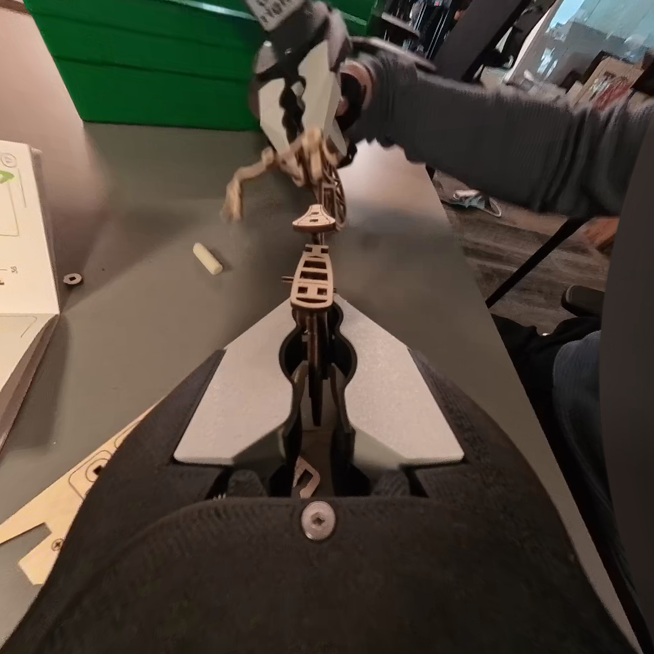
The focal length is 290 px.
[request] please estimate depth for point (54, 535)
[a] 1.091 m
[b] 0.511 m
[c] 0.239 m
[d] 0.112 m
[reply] [d]
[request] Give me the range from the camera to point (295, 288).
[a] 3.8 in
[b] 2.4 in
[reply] [a]
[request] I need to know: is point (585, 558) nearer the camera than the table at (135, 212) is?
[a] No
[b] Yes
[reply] [b]
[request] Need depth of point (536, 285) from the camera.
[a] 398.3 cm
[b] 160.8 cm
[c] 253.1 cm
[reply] [b]
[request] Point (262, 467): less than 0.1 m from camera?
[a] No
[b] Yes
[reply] [b]
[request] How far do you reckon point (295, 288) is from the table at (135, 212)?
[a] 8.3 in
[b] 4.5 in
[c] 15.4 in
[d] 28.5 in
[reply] [a]
